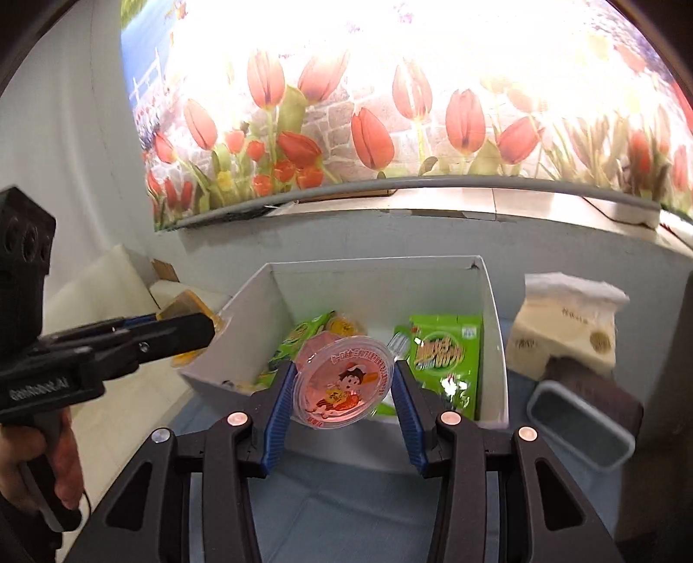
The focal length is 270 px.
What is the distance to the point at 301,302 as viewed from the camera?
0.395 meters

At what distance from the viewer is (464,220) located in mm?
375

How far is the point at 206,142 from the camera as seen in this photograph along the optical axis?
0.450m

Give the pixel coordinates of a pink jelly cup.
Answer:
(342, 383)

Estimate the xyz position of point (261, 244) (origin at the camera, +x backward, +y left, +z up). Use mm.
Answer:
(-628, 198, 135)

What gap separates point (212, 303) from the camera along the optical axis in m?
0.816

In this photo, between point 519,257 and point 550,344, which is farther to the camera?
point 519,257

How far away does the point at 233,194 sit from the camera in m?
0.509

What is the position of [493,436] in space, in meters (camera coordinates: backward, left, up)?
(-0.067, -0.049, -0.044)

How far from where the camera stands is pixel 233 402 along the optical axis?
21.0cm

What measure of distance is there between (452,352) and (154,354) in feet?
0.806

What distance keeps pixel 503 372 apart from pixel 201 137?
0.647m

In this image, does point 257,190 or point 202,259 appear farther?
point 202,259

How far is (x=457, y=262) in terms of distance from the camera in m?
0.283

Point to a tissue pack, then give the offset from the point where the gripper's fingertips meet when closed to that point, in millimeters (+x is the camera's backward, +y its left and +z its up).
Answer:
[568,325], offset (-73, -235, 9)

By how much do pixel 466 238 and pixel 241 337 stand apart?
36.7 centimetres

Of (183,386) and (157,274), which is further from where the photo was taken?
(157,274)

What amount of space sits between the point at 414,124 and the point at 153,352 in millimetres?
396

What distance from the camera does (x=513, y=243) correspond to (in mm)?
352
